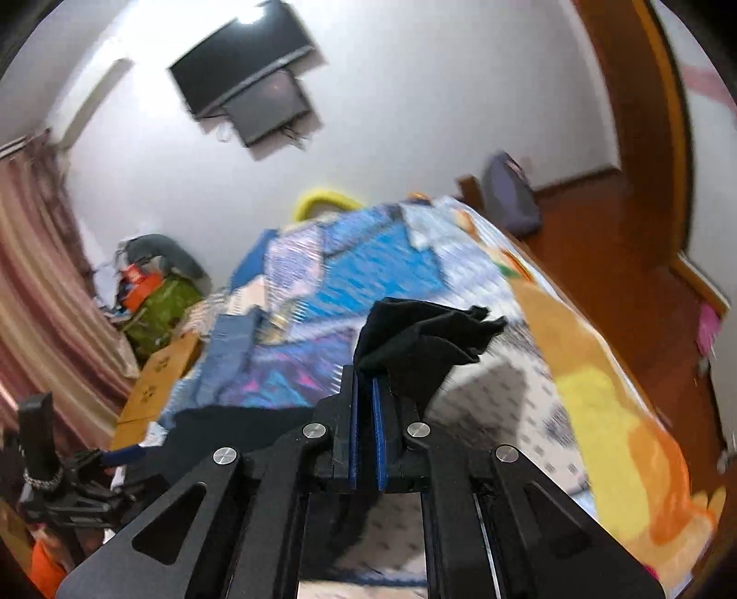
more distant of the point at (143, 324) / the point at (241, 363) = The point at (143, 324).
line length the point at (393, 162) to the point at (216, 98) = 103.3 cm.
the point at (143, 324) distance from the point at (583, 449) = 196.2 cm.
the point at (296, 285) z-depth = 69.7 cm.
